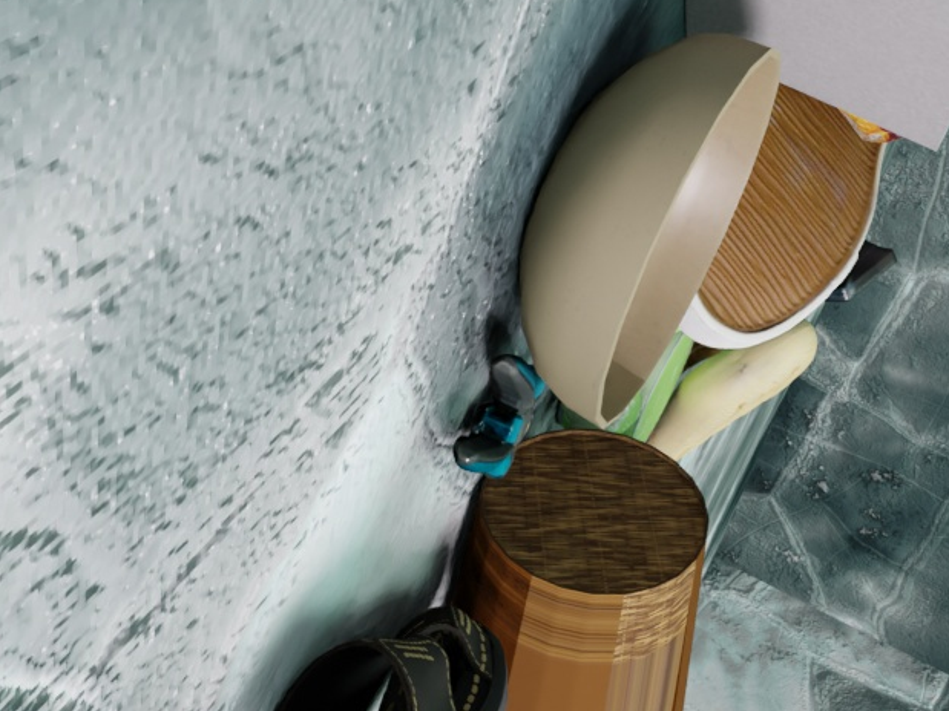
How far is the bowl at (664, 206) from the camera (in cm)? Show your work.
Opposite edges: (739, 36), (562, 403)
Real size: about 15.1 cm
Apparent size = sqrt((739 - 562)^2 + (403 - 36)^2) = 407 px
Focal length: about 1410 px
Depth = focal length * real size / apparent size = 1410 * 15.1 / 407 = 52.3 cm
